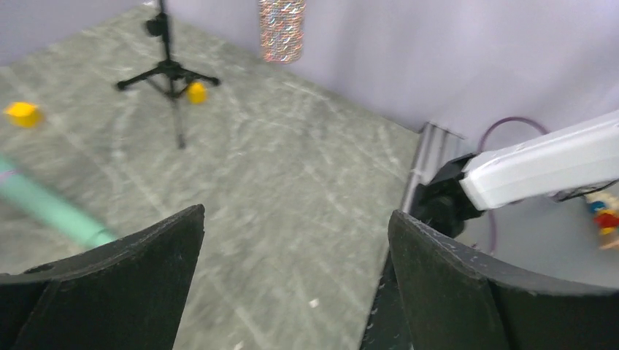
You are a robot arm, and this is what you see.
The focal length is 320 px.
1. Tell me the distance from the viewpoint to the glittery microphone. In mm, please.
274
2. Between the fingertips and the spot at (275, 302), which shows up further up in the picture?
the fingertips
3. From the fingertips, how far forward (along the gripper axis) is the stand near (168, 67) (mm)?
358
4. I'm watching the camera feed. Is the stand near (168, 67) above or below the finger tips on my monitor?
above
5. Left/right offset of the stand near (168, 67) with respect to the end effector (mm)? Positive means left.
216
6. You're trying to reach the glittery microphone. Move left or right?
left
